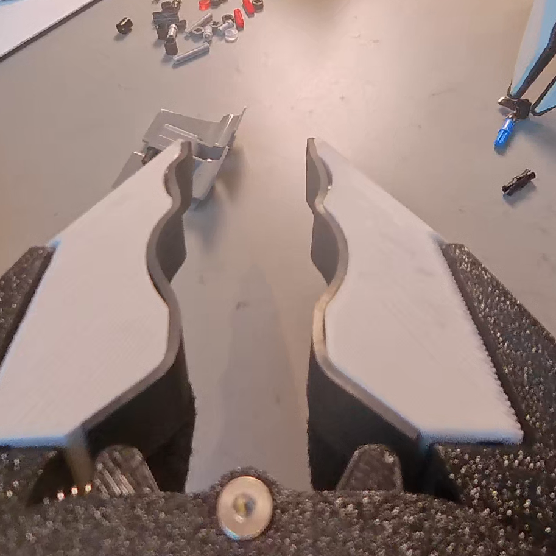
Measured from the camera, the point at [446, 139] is 9.2 inches away.
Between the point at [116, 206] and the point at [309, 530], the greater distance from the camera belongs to the point at [116, 206].
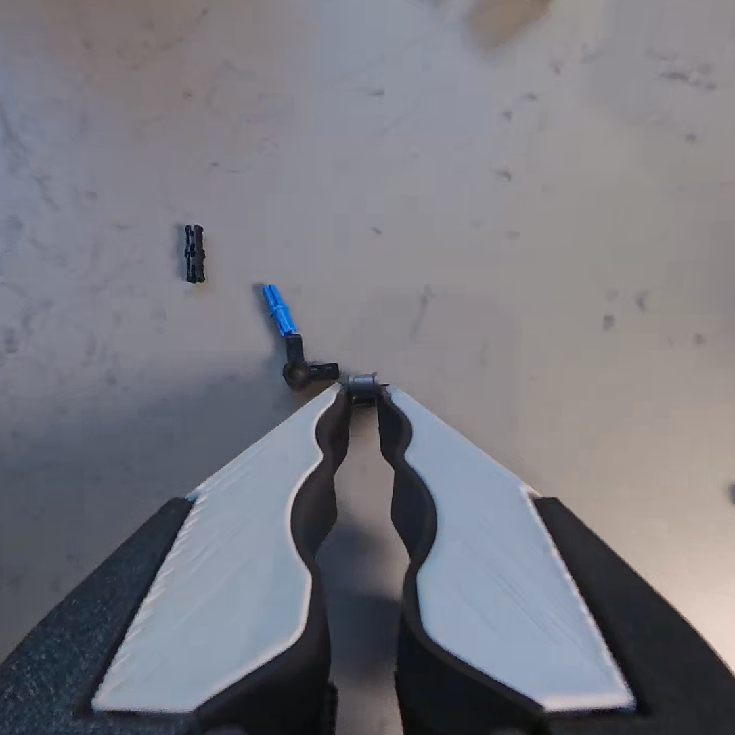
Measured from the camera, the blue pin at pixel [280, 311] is 6.2 inches away.
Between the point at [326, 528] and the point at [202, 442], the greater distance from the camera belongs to the point at [202, 442].
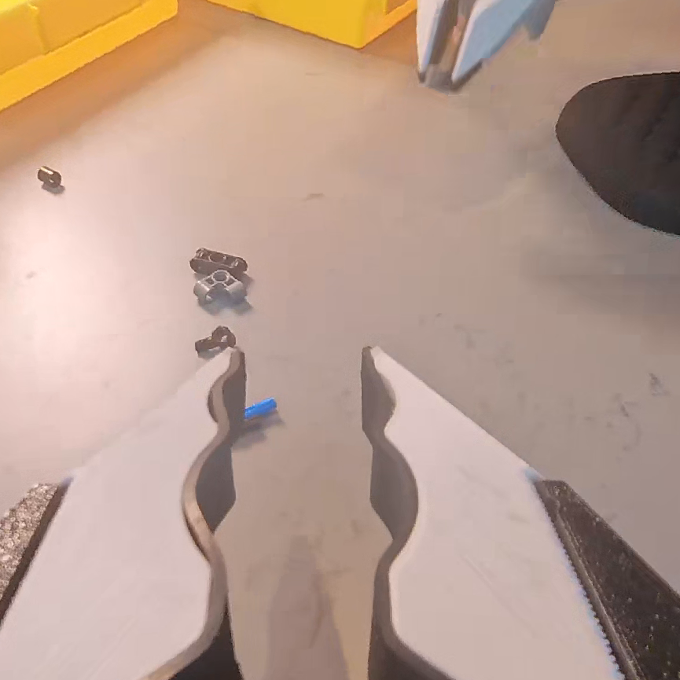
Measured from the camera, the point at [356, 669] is 6.5 inches away.
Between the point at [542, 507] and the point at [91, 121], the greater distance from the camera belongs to the point at [91, 121].
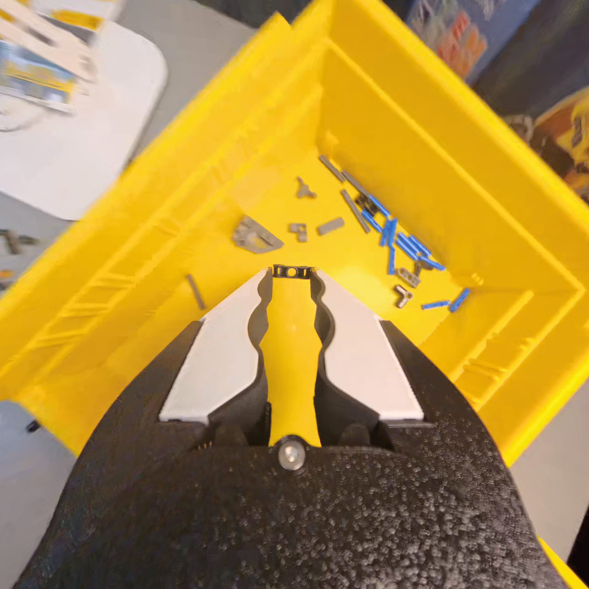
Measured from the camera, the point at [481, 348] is 6.4 inches away.
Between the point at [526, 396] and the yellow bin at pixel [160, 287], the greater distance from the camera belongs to the yellow bin at pixel [160, 287].
